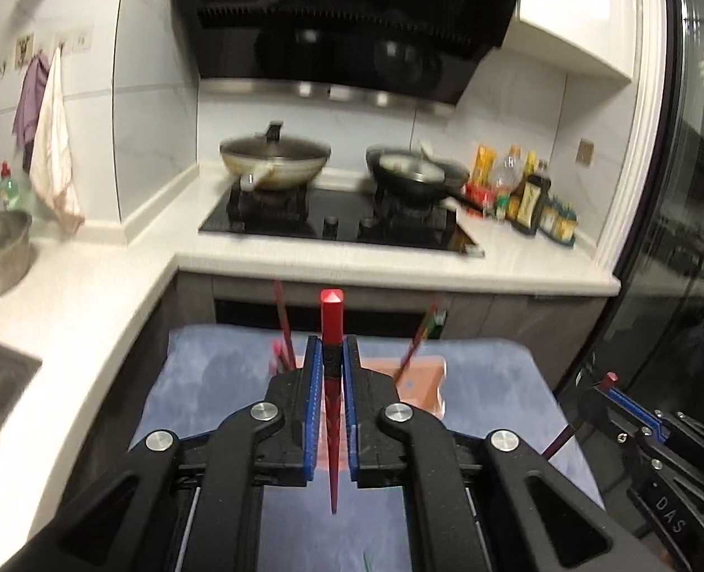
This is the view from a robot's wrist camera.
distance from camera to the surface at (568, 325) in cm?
97.7
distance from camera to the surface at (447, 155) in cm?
121.9
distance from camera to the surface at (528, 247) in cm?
102.2
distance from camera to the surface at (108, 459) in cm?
40.2
